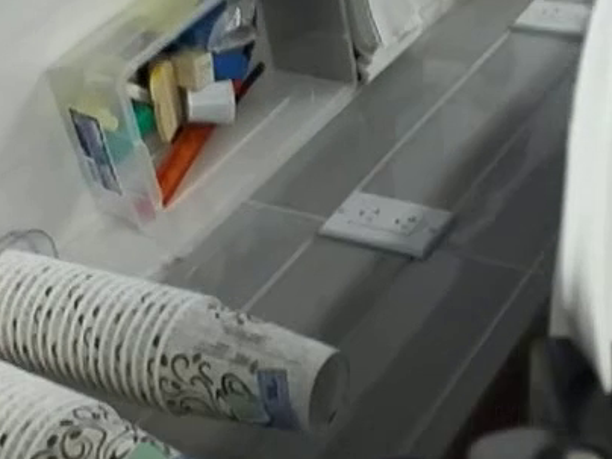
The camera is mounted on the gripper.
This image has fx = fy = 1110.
<question>Find the depth of the spot at pixel (559, 138).
Options: 1.119 meters | 1.796 meters</question>
<answer>1.119 meters</answer>
<question>Which is further into the scene, the spot at pixel (394, 126) or the spot at pixel (305, 318)?
Options: the spot at pixel (305, 318) | the spot at pixel (394, 126)</question>
<answer>the spot at pixel (394, 126)</answer>
<question>Estimate the distance that separates the spot at pixel (487, 194) and the spot at pixel (394, 126).
Options: 0.116 meters | 0.178 meters</question>
<answer>0.178 meters</answer>
<question>Which is closer to the camera if you compare the spot at pixel (532, 132) and the spot at pixel (146, 415)?
Options: the spot at pixel (146, 415) | the spot at pixel (532, 132)</question>
<answer>the spot at pixel (146, 415)</answer>
<question>Estimate, in the real 3D scene, the distance from the spot at pixel (305, 318) to the spot at pixel (518, 188).
Options: 0.179 meters | 0.257 meters | 0.368 meters | 0.527 meters</question>
<answer>0.257 meters</answer>
